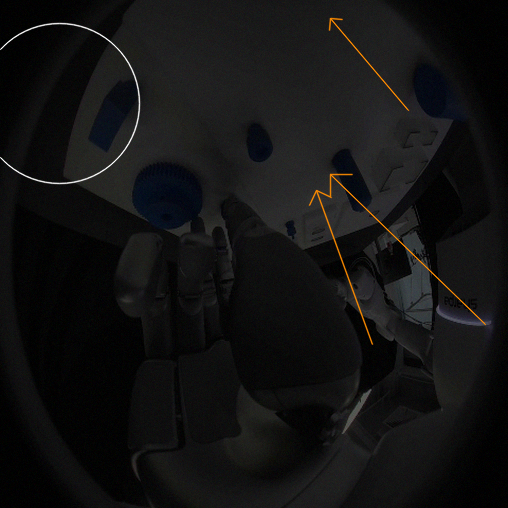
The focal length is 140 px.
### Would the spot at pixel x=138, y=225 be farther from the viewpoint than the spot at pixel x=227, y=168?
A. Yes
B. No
A. Yes

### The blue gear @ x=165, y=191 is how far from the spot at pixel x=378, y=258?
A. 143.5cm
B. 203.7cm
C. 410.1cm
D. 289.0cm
B. 203.7cm

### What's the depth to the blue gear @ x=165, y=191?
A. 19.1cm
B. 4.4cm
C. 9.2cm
C. 9.2cm

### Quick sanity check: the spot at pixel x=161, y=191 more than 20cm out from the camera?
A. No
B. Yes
A. No

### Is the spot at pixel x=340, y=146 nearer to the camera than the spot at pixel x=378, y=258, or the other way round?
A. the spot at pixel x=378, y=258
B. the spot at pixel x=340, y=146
B. the spot at pixel x=340, y=146

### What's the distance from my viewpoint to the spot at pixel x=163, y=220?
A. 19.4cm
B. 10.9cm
B. 10.9cm

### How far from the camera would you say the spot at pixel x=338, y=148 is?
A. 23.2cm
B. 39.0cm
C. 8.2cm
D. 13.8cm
C. 8.2cm

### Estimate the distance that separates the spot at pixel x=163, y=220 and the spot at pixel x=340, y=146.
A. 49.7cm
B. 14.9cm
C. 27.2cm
B. 14.9cm

